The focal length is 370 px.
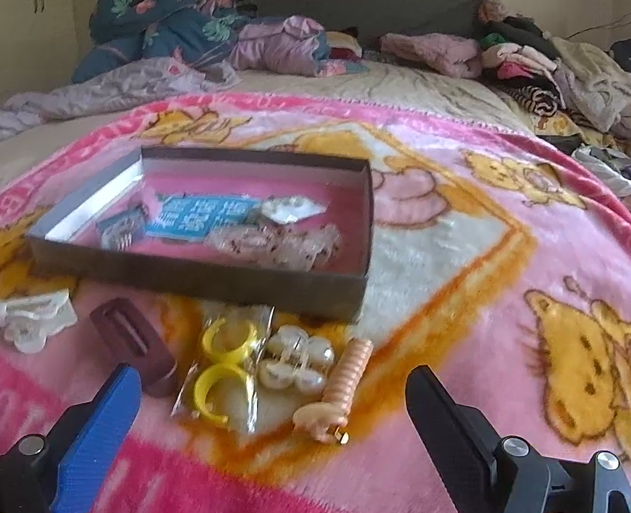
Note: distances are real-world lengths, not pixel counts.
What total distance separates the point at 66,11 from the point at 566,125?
10.912ft

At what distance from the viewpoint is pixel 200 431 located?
7.57 inches

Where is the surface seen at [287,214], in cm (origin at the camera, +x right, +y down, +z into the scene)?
(-2.5, -3.8, 32.9)

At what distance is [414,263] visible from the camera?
0.320 metres

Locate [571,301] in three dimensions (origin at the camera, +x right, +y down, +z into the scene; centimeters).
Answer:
(24.8, 3.9, 29.0)

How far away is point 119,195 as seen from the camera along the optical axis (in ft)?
1.312

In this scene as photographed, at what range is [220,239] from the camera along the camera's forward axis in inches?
10.47

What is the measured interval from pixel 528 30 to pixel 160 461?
213.7 centimetres

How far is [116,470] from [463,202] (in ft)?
1.429

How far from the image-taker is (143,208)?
0.322 meters

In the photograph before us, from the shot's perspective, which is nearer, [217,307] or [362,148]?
[217,307]

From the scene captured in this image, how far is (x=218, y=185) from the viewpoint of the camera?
42.2 centimetres

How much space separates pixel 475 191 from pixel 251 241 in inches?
12.80

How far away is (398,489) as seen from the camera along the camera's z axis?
0.168 m

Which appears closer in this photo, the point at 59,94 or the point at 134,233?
the point at 134,233

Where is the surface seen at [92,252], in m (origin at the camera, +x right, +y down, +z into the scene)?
(-0.174, -0.005, 0.251)

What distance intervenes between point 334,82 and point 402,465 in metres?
1.163

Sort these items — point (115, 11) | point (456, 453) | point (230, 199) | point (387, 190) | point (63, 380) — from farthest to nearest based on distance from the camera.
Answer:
point (115, 11), point (387, 190), point (230, 199), point (63, 380), point (456, 453)

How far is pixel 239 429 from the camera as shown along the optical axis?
0.642 ft

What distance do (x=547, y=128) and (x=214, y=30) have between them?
1408mm

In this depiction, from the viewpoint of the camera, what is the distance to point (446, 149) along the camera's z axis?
0.591m

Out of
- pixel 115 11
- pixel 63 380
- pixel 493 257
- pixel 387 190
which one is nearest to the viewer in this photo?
pixel 63 380

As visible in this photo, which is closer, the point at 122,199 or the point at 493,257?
the point at 493,257
